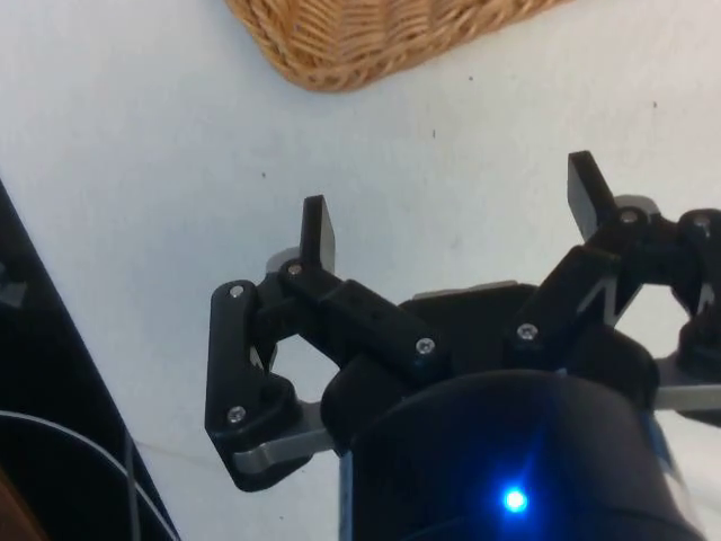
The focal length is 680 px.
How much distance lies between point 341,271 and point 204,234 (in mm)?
100

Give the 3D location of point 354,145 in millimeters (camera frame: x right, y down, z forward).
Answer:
(-5, -86, 429)

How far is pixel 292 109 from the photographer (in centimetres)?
41.7

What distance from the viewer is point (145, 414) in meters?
0.621

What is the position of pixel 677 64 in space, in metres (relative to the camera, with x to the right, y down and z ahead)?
(0.173, -0.120, 0.380)

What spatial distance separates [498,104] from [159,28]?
7.87 inches

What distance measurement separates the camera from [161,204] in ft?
1.549

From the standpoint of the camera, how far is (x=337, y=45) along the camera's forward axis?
34.5 cm

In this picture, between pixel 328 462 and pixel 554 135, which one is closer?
pixel 554 135

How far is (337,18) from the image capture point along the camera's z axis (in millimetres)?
351

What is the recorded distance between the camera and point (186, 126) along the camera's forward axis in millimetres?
432

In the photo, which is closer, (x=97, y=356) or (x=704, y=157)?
(x=704, y=157)

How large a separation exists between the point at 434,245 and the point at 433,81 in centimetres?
11.7

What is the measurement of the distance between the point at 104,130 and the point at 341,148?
5.99 inches

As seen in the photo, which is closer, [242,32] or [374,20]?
[374,20]

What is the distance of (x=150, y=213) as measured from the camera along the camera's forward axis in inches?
18.82

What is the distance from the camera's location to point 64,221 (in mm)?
490
